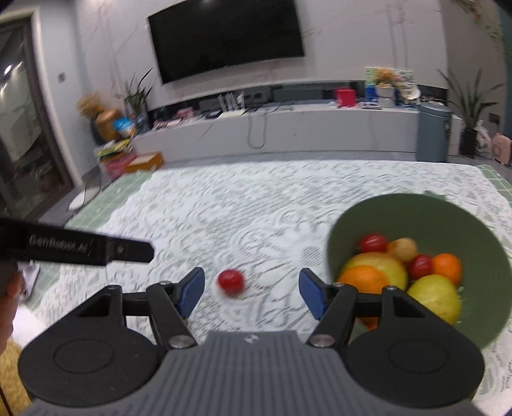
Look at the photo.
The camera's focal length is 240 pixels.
Any idea how wide the red cherry tomato at x=230, y=280 is? (Unit: centimeters) Digits only. 3.1
Pick the nearer of the grey bin and the red cherry tomato at x=230, y=280. red cherry tomato
Estimate how far from the lens the orange at x=445, y=265 is. (Unit: centimeters) Digits only. 18.8
